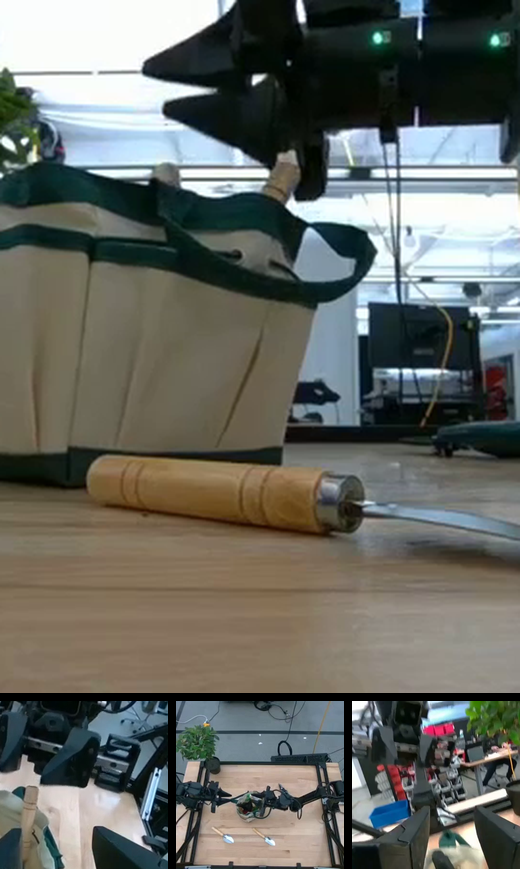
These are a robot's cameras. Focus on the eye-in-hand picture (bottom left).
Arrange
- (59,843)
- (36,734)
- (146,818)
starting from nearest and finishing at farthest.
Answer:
(36,734), (59,843), (146,818)

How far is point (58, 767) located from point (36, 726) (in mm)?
73

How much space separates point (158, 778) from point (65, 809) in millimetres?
319

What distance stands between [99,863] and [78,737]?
0.558 ft

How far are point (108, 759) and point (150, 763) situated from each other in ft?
1.720

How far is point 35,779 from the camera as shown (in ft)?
2.039

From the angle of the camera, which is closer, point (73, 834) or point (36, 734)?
point (36, 734)

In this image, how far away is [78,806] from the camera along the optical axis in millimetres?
622

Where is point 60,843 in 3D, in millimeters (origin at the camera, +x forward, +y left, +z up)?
(494, 46, -114)

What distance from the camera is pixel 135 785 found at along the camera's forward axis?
31.78 inches

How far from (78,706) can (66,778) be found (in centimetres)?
8.8

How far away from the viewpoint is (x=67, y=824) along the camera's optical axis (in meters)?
0.548

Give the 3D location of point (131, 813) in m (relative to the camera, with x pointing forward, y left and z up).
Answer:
(0.717, -0.122, -0.077)

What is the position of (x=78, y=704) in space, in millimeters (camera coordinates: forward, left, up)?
(281, 7, 86)

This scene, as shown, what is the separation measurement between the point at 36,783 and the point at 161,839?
488mm

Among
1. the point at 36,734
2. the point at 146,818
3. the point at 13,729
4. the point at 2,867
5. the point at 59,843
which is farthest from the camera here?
the point at 146,818

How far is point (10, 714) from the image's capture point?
0.827 feet

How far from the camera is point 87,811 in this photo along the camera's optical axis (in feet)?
2.056

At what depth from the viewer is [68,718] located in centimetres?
28.7

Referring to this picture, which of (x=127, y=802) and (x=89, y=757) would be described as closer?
(x=89, y=757)

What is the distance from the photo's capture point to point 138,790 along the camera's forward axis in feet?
2.645

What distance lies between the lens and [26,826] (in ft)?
0.984

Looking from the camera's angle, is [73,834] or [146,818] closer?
[73,834]
